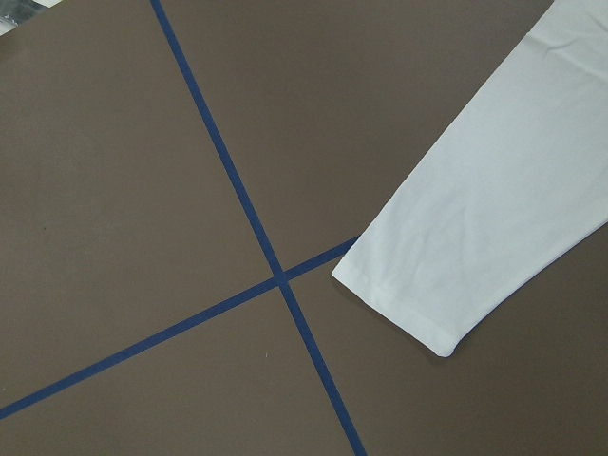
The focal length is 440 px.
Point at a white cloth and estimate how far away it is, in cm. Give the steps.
Location: (507, 190)
Edge pixels: (452, 122), (587, 235)
Size in the image = sqrt((587 - 452)^2 + (235 - 122)^2) = 176 px
True size ≈ 15.7 cm
Distance = focal length * true size / size in the image = 440 * 15.7 / 176 = 39.2 cm
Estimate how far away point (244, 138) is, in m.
0.451
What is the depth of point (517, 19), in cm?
42.9
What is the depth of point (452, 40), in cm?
43.5
